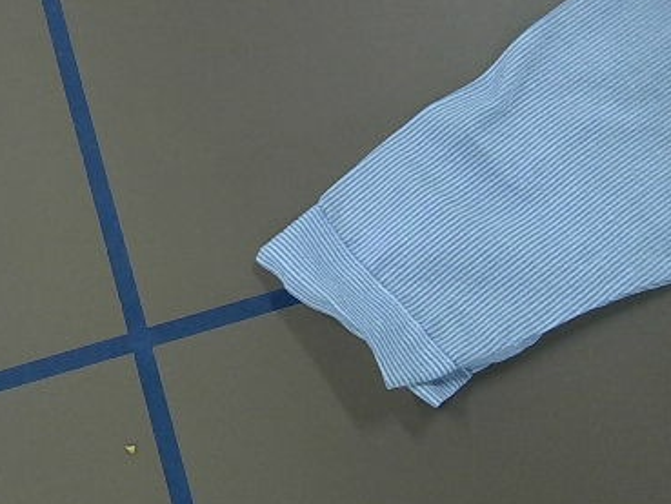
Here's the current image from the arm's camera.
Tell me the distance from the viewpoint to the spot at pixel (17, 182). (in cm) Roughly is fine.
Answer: 43
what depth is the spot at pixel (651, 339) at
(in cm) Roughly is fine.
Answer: 44
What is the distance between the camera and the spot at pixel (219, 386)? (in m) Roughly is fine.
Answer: 0.42
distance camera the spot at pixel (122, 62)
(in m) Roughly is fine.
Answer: 0.45
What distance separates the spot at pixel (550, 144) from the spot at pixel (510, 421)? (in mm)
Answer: 145
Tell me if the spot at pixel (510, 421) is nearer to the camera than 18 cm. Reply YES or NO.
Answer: NO
